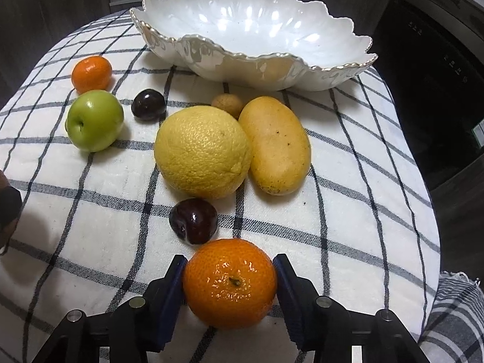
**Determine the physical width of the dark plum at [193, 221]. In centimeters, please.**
~3cm.

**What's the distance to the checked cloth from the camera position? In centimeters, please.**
~13cm.

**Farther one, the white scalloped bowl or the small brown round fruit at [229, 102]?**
The white scalloped bowl.

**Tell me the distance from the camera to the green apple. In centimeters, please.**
~13cm.

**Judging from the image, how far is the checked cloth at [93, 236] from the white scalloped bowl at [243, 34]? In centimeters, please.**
~31cm.

